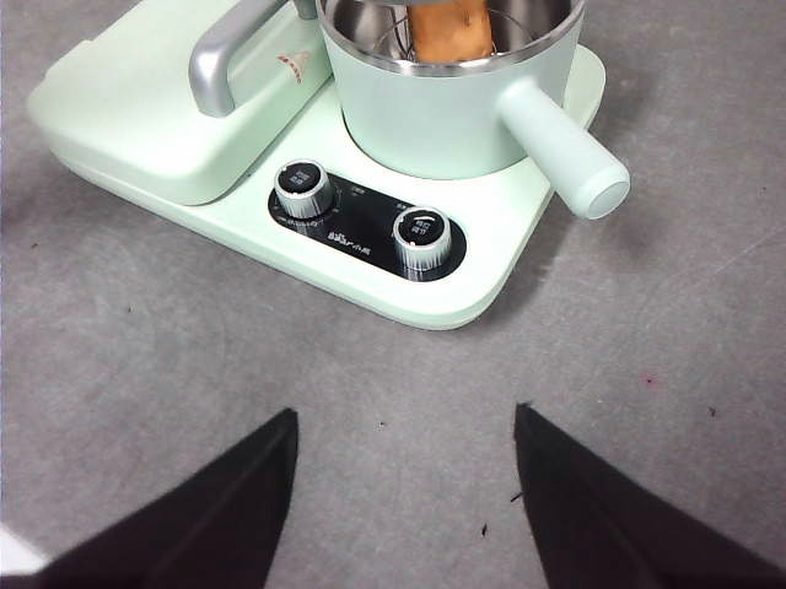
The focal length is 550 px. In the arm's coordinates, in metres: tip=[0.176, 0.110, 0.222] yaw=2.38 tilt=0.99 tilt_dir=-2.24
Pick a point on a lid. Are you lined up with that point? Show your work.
Lid: at (113, 107)
Where the gripper would land if lowered vertically: (455, 571)
Gap right in the picture ≈ -0.208 m
Gap up in the picture ≈ 0.265 m
Picture right, in the arm's axes = (cos(yaw), sin(yaw)) = (cos(2.38), sin(2.38)) = (-0.724, 0.690)
Picture up, in the arm's axes = (-sin(yaw), cos(yaw)) = (-0.690, -0.724)
Move = gap right · picture right + gap up · picture up = -0.208 · (-0.724, 0.690) + 0.265 · (-0.690, -0.724) = (-0.032, -0.335) m
New position = tip + move = (0.176, 0.110) + (-0.032, -0.335) = (0.144, -0.225) m
Length of the move = √((-0.032)² + (-0.335)²) = 0.337 m
Lined up (within 0.02 m)? 0.337 ≥ 0.02, so no
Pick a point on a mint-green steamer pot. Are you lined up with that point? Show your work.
Mint-green steamer pot: at (462, 119)
Where the gripper would land if lowered vertically: (455, 571)
Gap right in the picture ≈ 0.020 m
Gap up in the picture ≈ 0.214 m
Picture right, in the arm's axes = (cos(yaw), sin(yaw)) = (cos(2.38), sin(2.38)) = (-0.724, 0.690)
Picture up, in the arm's axes = (-sin(yaw), cos(yaw)) = (-0.690, -0.724)
Move = gap right · picture right + gap up · picture up = 0.020 · (-0.724, 0.690) + 0.214 · (-0.690, -0.724) = (-0.162, -0.141) m
New position = tip + move = (0.176, 0.110) + (-0.162, -0.141) = (0.014, -0.031) m
Length of the move = √((-0.162)² + (-0.141)²) = 0.215 m
Lined up (within 0.02 m)? 0.215 ≥ 0.02, so no
